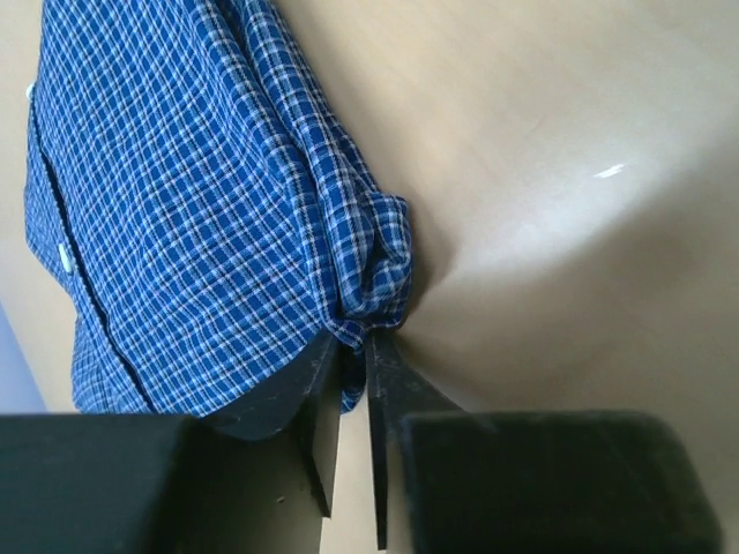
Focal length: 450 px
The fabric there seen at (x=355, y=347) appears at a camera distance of 13.2cm.
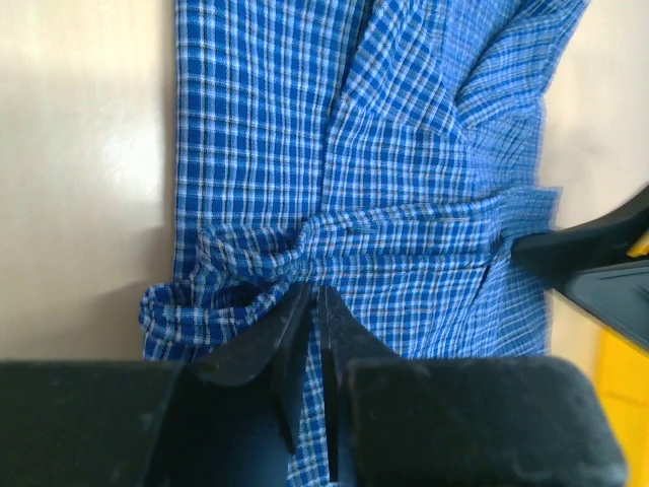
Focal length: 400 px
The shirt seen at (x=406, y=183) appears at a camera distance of 17.5cm.
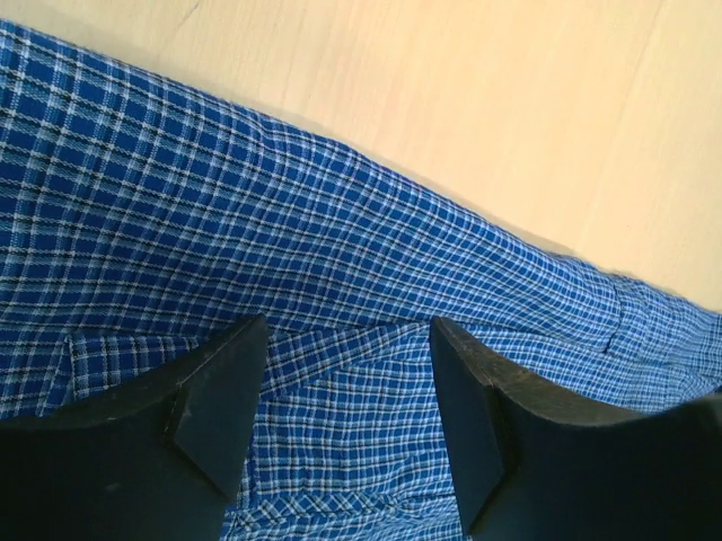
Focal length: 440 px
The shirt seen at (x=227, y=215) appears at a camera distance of 13.0cm.
